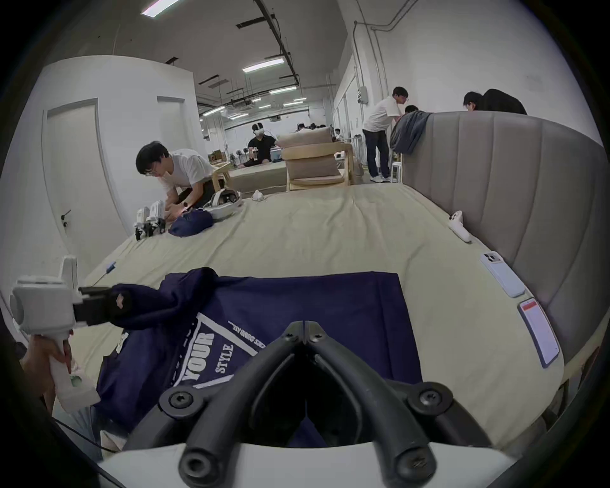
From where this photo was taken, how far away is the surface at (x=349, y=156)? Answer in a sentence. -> The z-distance from the camera to the surface at (x=349, y=156) is 133.0 cm.
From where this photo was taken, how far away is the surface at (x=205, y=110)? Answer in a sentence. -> The z-distance from the camera to the surface at (x=205, y=110) is 602.1 cm.
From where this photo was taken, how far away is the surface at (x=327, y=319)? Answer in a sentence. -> The z-distance from the camera to the surface at (x=327, y=319) is 27.6 cm.
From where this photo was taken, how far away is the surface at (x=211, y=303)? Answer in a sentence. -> The z-distance from the camera to the surface at (x=211, y=303) is 33.8 cm.
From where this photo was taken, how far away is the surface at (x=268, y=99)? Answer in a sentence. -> The z-distance from the camera to the surface at (x=268, y=99) is 589.5 cm.
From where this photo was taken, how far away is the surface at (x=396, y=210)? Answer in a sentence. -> The z-distance from the camera to the surface at (x=396, y=210) is 59.9 cm.
